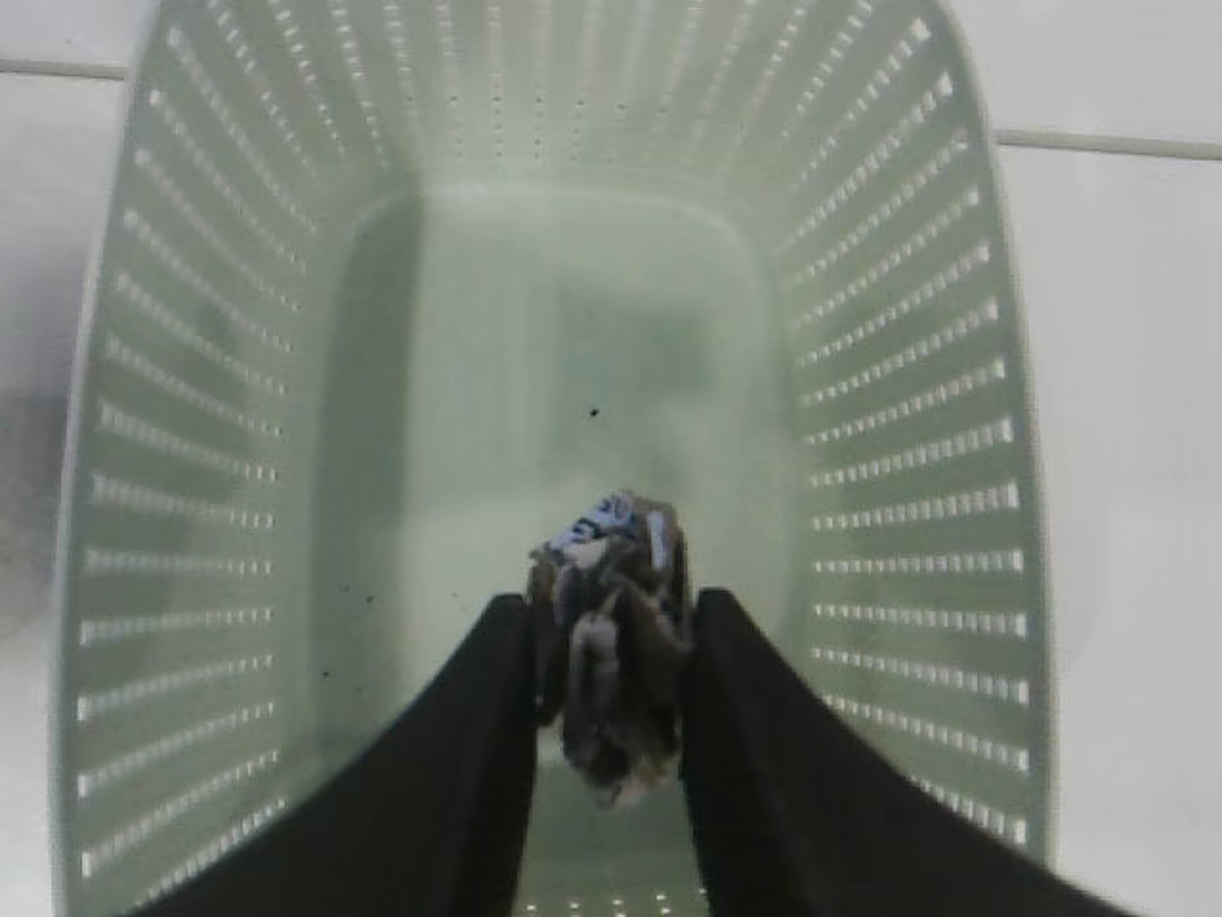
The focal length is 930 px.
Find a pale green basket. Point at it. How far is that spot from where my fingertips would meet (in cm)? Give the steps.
Where the fingertips would meet: pixel (606, 619), depth ≈ 12.1 cm
Pale green basket: pixel (174, 480), depth ≈ 17.5 cm
Ahead = object depth - fingertip depth = 17.5 - 12.1 = 5.4 cm
Right of the fingertips ≈ -8.1 cm
Down from the fingertips ≈ -1.5 cm
Total distance = sqrt(ahead^2 + right^2 + down^2) = sqrt(5.4^2 + (-8.1)^2 + (-1.5)^2) = 9.8 cm
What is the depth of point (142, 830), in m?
0.155
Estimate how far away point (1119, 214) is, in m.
0.277
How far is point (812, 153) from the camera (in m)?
0.223
